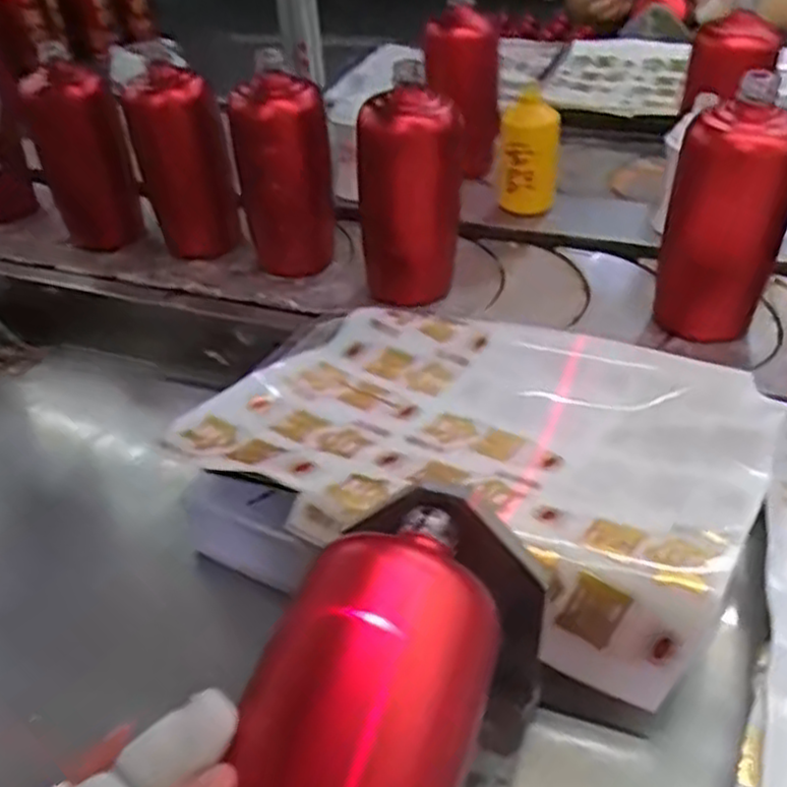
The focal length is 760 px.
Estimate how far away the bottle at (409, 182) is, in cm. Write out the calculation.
Edges: (409, 61), (409, 307)
Physical size ~ 20.3 cm
Apparent size = 307 - 61 = 246 px
Depth = focal length * physical size / apparent size = 760 * 20.3 / 246 = 62.7 cm
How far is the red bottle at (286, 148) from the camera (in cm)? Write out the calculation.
Edges: (267, 47), (301, 276)
Physical size ~ 20.4 cm
Apparent size = sqrt((301 - 267)**2 + (276 - 47)**2) = 232 px
Depth = focal length * physical size / apparent size = 760 * 20.4 / 232 = 66.8 cm
